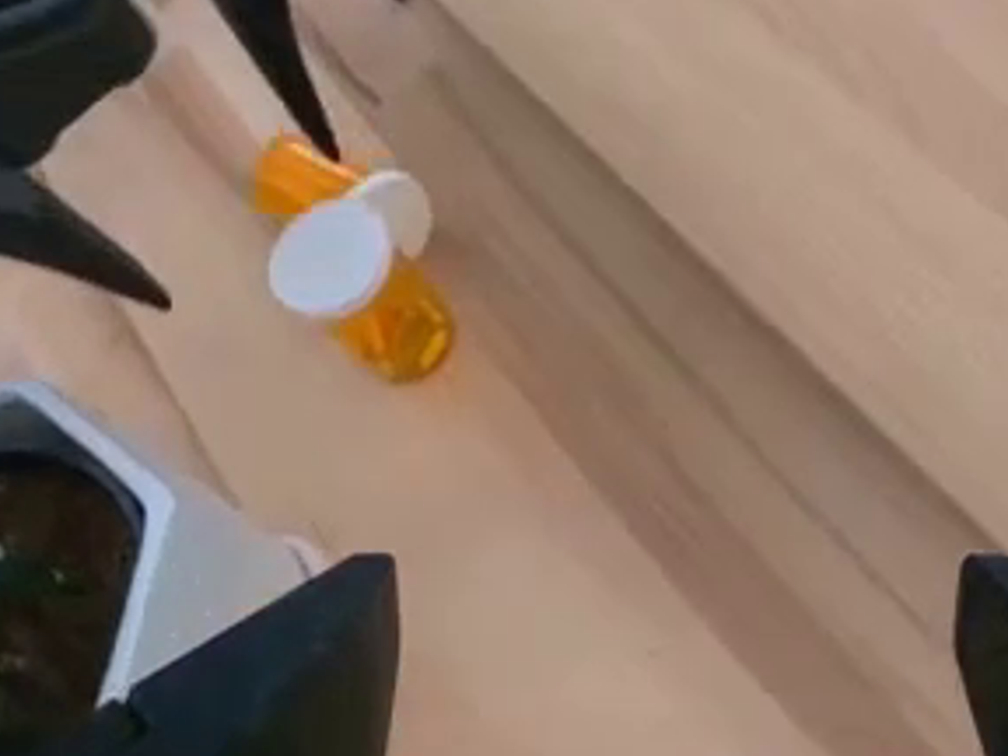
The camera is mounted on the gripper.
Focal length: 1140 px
### To land on the white angular pot at [215, 568], should the round white cap at [330, 253] move up or down on screen?
Down.

### Is the round white cap at [330, 253] less than 3 in wide from edge to edge? Reply YES or NO.
YES.

